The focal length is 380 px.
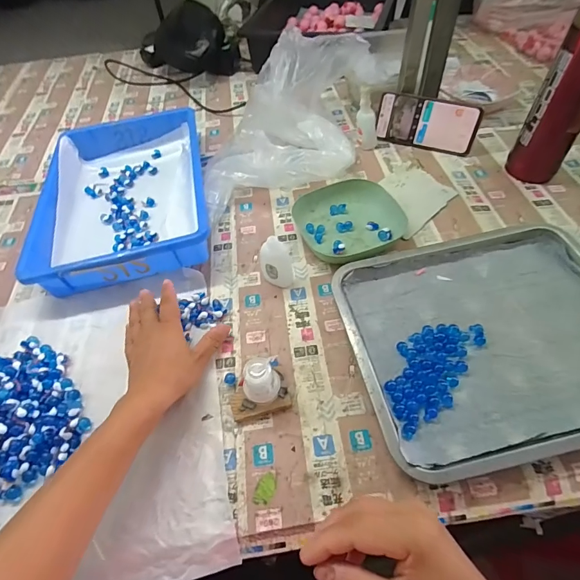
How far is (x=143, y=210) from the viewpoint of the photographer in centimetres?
60.4

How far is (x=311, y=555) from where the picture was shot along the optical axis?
0.852ft

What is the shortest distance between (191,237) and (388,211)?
0.915ft

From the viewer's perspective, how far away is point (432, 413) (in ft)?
1.22

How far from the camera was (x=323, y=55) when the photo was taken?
586 millimetres

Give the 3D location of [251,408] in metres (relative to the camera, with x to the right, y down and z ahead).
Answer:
(-0.040, 0.123, 0.389)

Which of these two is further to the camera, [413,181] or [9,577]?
[413,181]

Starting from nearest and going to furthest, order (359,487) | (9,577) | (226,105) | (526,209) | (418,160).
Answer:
(9,577) < (359,487) < (526,209) < (418,160) < (226,105)

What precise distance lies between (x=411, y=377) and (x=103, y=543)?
328 millimetres

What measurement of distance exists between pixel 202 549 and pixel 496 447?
27.8cm

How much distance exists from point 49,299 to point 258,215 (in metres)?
0.32

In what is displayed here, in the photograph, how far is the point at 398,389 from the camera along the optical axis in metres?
0.39

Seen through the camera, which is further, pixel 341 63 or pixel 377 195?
pixel 341 63

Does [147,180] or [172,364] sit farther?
[147,180]

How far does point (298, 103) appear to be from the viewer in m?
0.67

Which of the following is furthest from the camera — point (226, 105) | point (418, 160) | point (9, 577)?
point (226, 105)

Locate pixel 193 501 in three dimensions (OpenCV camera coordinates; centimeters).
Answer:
(-8.9, 19.6, 34.8)

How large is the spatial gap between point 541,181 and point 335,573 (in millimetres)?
601

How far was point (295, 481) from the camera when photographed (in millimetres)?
352

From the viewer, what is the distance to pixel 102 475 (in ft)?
0.98

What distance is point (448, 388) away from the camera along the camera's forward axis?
1.266ft

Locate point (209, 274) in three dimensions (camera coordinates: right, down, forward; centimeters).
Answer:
(-11.2, -2.2, 52.0)

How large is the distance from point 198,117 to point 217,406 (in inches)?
24.81
